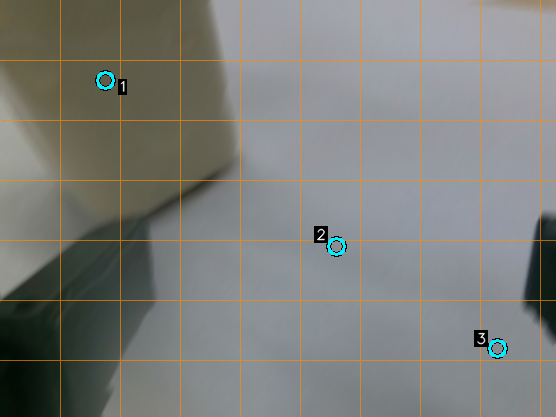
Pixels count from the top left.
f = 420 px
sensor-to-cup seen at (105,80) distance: 0.15 metres
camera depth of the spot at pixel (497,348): 0.13 metres
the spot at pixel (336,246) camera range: 0.18 metres
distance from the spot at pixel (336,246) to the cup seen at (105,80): 0.11 metres
